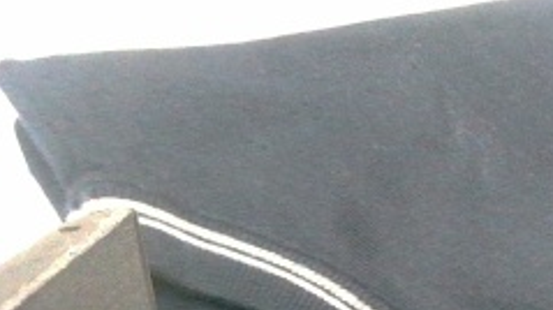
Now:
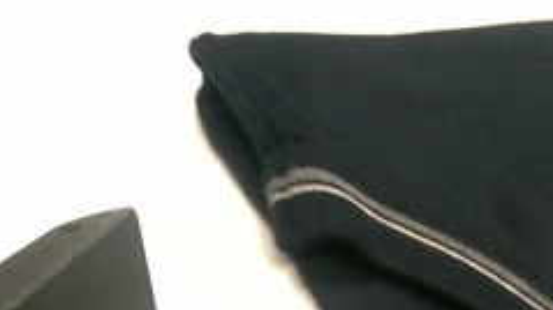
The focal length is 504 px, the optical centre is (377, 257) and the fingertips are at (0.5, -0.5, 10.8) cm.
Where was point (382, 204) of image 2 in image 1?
[201, 226]
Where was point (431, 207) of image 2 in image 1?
[263, 222]
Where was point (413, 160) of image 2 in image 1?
[246, 175]
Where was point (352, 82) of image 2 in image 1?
[180, 97]
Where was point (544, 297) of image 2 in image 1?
[371, 308]
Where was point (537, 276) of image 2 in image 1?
[368, 286]
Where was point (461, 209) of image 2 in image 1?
[297, 221]
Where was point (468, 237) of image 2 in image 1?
[297, 251]
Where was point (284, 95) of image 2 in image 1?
[84, 120]
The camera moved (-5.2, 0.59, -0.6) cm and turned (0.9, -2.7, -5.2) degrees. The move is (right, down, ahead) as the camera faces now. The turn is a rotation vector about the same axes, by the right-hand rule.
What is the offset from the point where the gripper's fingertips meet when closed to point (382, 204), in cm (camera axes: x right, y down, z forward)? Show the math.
In image 1: (201, 226)
Lens distortion: small
With the camera's turn undone = (201, 226) rotated by (-0.9, 2.7, 5.2) degrees = (230, 220)
Disparity in x = 230 - 382 = -152 px
Pixels from centre = 230 - 377 = -147 px
Depth = (focal length * move right - pixels from centre * move ahead) / disparity = (504 * (-5.2) - (-147) * (-0.6)) / (-152) = (-2620.8 - 88.2) / (-152) = -2709 / (-152) = 17.8 cm
Right of the camera = (x - centre x) * depth / focal length = (382 - 377) * 17.8 / 504 = 0.2 cm
Down from the camera = (y - centre y) * depth / focal length = (204 - 257) * 17.8 / 504 = -1.9 cm
From the fingertips = (right, down, depth) - fingertips = (0.2, -1.9, 17.8) - (0.5, -0.5, 10.8) = (-0.3, -1.4, 7.0) cm
Between the fingers? no
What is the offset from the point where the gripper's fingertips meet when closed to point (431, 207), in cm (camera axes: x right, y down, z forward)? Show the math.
In image 1: (263, 222)
Lens distortion: small
With the camera's turn undone = (263, 222) rotated by (-0.9, 2.7, 5.2) degrees = (291, 221)
Disparity in x = 291 - 431 = -140 px
Pixels from centre = 291 - 377 = -86 px
Depth = (focal length * move right - pixels from centre * move ahead) / disparity = (504 * (-5.2) - (-86) * (-0.6)) / (-140) = (-2620.8 - 51.6) / (-140) = -2672.4 / (-140) = 19.1 cm
Right of the camera = (x - centre x) * depth / focal length = (431 - 377) * 19.1 / 504 = 2.0 cm
Down from the camera = (y - centre y) * depth / focal length = (207 - 257) * 19.1 / 504 = -1.9 cm
From the fingertips = (right, down, depth) - fingertips = (2.0, -1.9, 19.1) - (0.5, -0.5, 10.8) = (1.5, -1.4, 8.3) cm
Between the fingers? no
